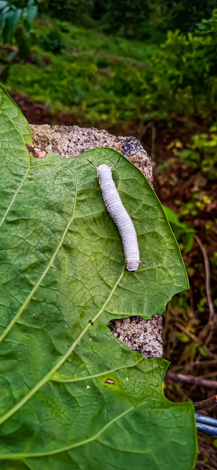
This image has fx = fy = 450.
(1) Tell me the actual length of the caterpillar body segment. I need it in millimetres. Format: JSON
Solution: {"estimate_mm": 42}
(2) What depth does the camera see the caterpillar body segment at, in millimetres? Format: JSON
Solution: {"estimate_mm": 170}
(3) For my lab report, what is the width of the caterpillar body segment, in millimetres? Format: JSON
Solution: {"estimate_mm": 6}
